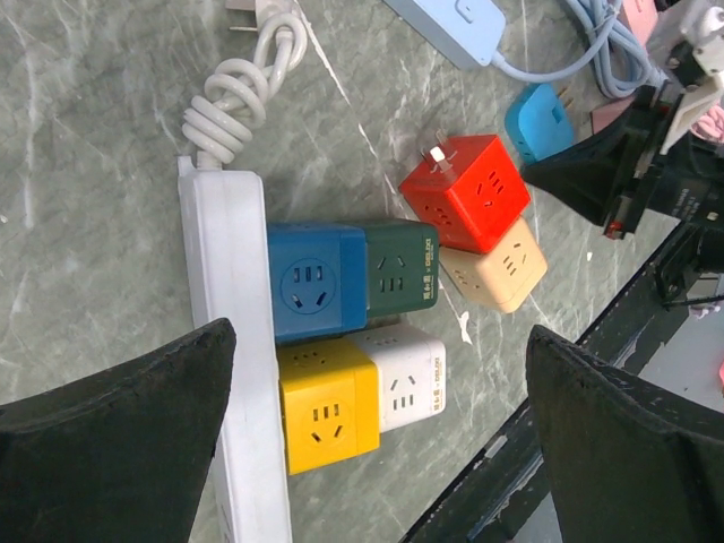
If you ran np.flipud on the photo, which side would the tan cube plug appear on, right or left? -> right
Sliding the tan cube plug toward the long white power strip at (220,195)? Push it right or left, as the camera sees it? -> left
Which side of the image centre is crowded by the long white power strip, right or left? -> left
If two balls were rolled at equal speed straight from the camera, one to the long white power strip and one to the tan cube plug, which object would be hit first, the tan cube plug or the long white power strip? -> the long white power strip
